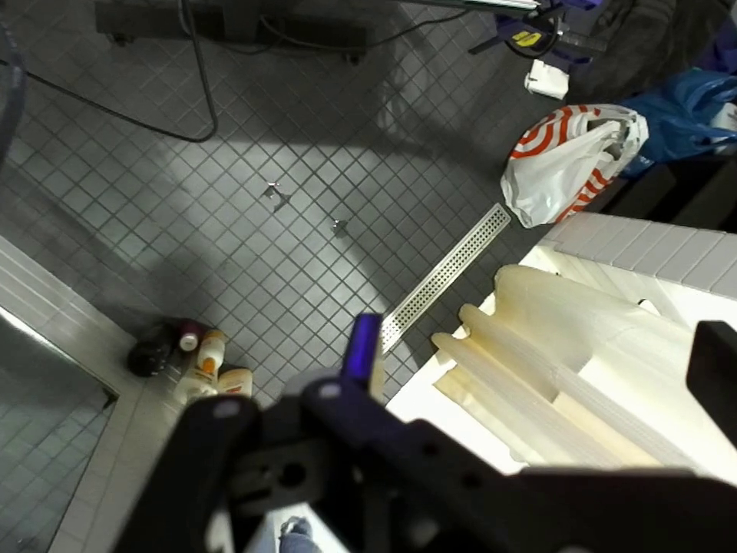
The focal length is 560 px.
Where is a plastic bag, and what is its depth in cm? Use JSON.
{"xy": [576, 148], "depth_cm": 139.4}
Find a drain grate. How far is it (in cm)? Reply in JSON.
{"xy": [401, 317], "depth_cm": 156.5}
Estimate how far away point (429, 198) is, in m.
1.542
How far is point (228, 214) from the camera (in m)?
1.401
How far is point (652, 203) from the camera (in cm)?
154.3
